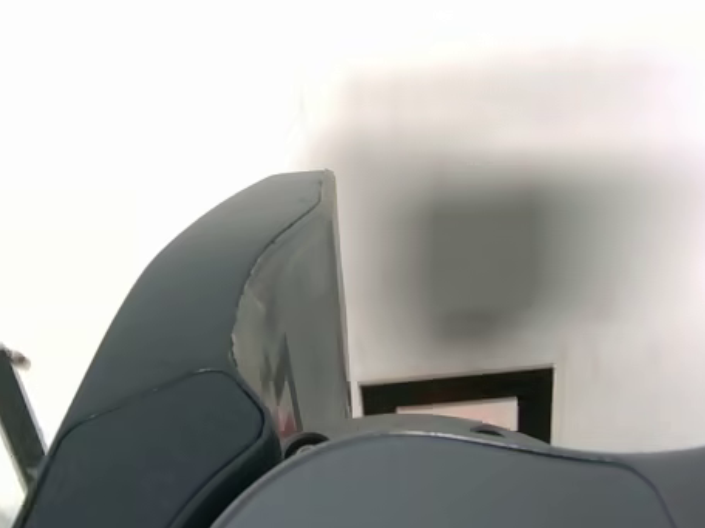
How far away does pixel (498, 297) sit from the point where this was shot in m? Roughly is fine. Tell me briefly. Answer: I'd estimate 0.29 metres.
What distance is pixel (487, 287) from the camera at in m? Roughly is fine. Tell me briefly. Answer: About 0.29 metres.
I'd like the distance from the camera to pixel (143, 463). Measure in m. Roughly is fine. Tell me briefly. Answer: About 0.06 metres from the camera.
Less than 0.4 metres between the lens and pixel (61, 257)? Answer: Yes
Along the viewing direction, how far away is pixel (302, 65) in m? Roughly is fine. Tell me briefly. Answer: I'd estimate 0.24 metres.
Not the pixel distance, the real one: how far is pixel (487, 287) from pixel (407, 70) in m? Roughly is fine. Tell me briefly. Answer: Around 0.11 metres.
